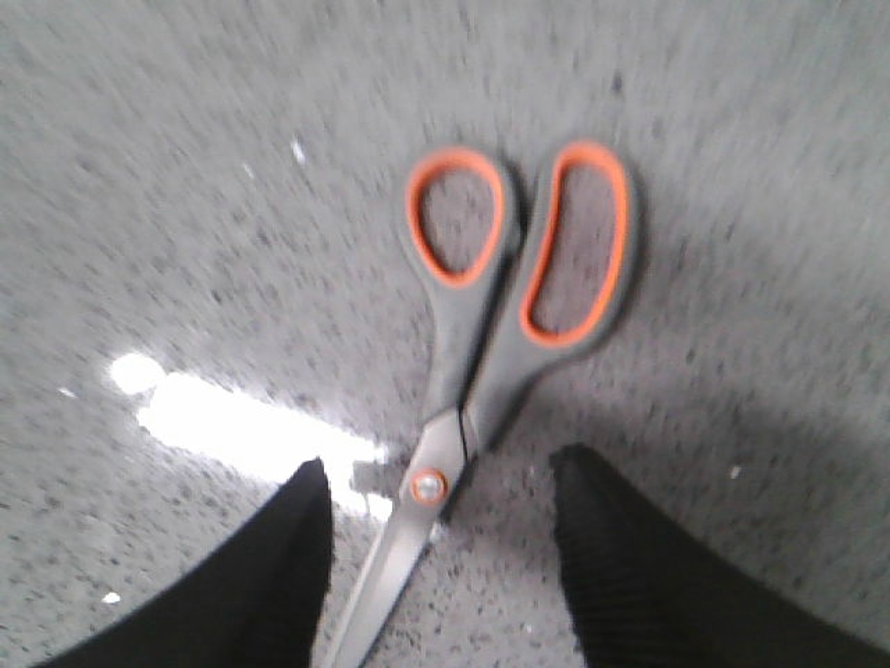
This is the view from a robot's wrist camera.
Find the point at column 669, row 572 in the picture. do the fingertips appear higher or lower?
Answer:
In the picture, the fingertips appear higher than the point at column 669, row 572.
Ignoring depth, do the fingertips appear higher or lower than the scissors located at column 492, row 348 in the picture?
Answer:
The fingertips are lower in the picture.
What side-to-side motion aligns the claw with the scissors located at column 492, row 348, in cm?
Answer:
Approximately 1.4 centimetres right.
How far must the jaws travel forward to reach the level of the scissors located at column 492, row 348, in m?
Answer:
It's 0.094 metres.
